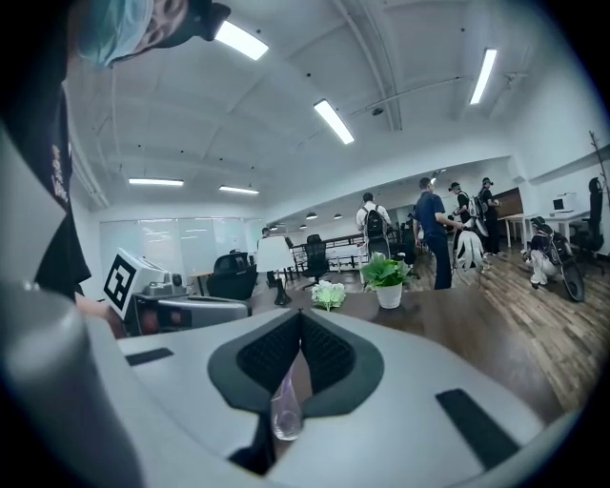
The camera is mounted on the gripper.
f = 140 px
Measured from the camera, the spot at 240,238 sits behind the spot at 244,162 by three feet.
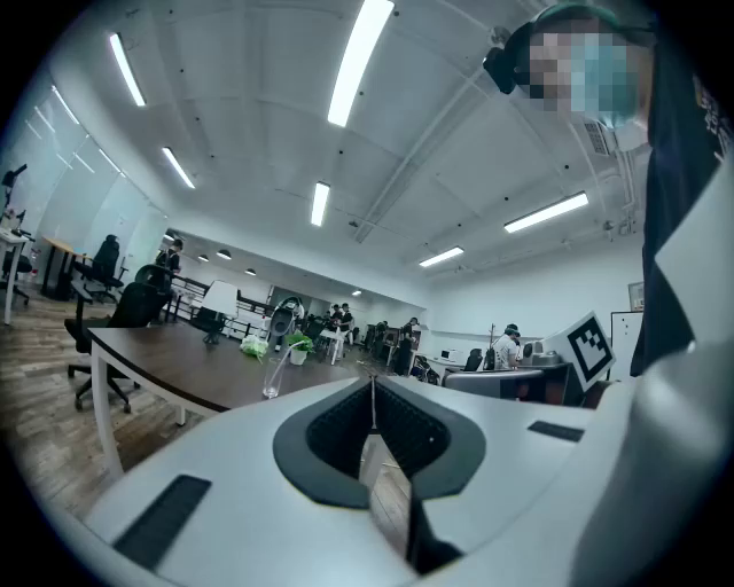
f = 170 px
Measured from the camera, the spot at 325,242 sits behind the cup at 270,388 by thirteen feet.
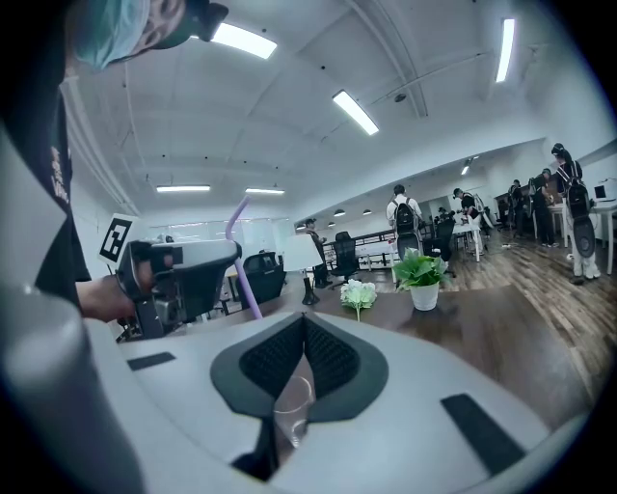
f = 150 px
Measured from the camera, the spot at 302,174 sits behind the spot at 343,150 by four feet.
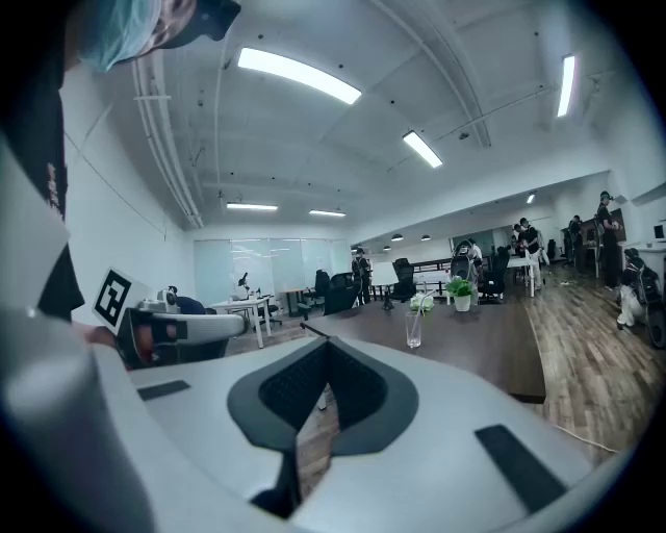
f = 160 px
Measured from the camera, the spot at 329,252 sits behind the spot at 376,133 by eleven feet.
